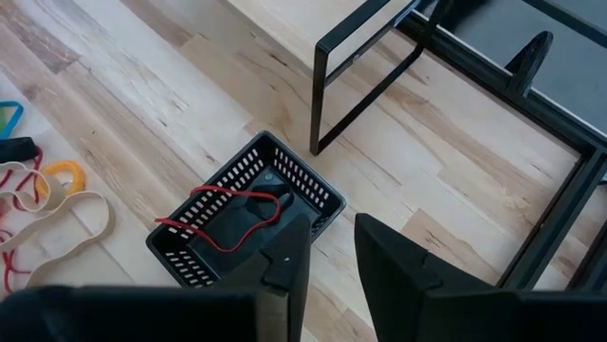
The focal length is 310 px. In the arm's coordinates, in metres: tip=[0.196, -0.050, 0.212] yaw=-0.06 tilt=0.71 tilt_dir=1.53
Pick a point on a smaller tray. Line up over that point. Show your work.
Smaller tray: at (264, 165)
Going straight down, the gripper lands at: (316, 265)
Gap right in the picture ~ -0.058 m
Gap up in the picture ~ 0.105 m
Picture right, in the arm's axes = (cos(yaw), sin(yaw)) = (cos(-0.06), sin(-0.06)) = (0.998, -0.060)
Picture up, in the arm's axes = (-sin(yaw), cos(yaw)) = (0.060, 0.998)
Move = gap right * picture right + gap up * picture up = -0.058 * (0.998, -0.060) + 0.105 * (0.060, 0.998) = (-0.052, 0.108) m
Target = tip + move = (0.196, -0.050) + (-0.052, 0.108) = (0.144, 0.058) m
Length of the move = sqrt((-0.052)**2 + 0.108**2) = 0.120 m
Lined up already (within 0.02 m)? 0.120 >= 0.02, so no
